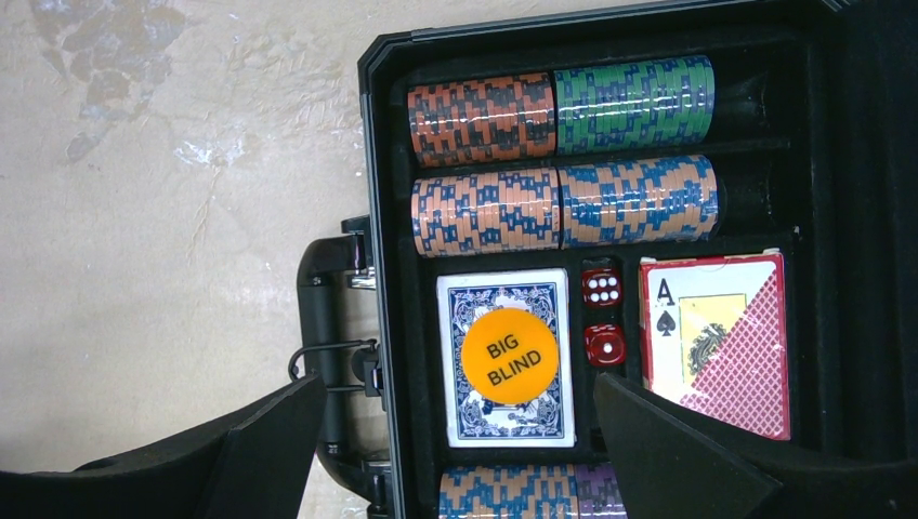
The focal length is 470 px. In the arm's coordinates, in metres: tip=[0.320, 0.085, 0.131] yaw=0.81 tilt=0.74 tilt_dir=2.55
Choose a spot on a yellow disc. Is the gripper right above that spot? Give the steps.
Yellow disc: at (511, 345)
Spot straight below the gripper: (487, 334)
Gap right in the picture ~ 0.013 m
Gap up in the picture ~ -0.005 m
Picture right, in the arm's axes = (cos(yaw), sin(yaw)) = (cos(0.81), sin(0.81)) = (0.689, 0.724)
Picture up, in the arm's axes = (-sin(yaw), cos(yaw)) = (-0.724, 0.689)
Move = gap right * picture right + gap up * picture up = 0.013 * (0.689, 0.724) + (-0.005) * (-0.724, 0.689) = (0.013, 0.006) m
Target = tip + move = (0.320, 0.085) + (0.013, 0.006) = (0.333, 0.091) m
Length of the move = sqrt(0.013**2 + 0.006**2) = 0.014 m
Lined up (within 0.02 m)? 0.014 < 0.02, so yes
